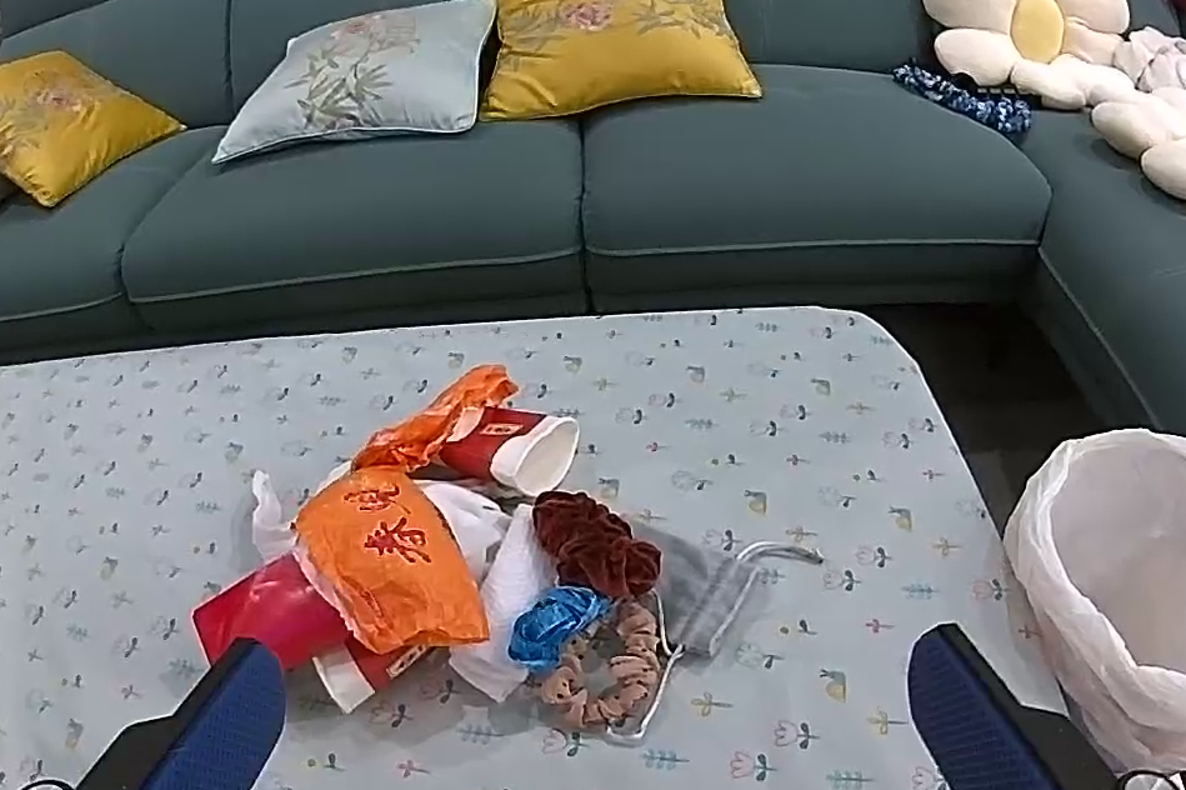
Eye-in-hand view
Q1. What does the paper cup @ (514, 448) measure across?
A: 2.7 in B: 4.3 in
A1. A

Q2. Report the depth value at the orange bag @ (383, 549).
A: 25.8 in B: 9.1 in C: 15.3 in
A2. C

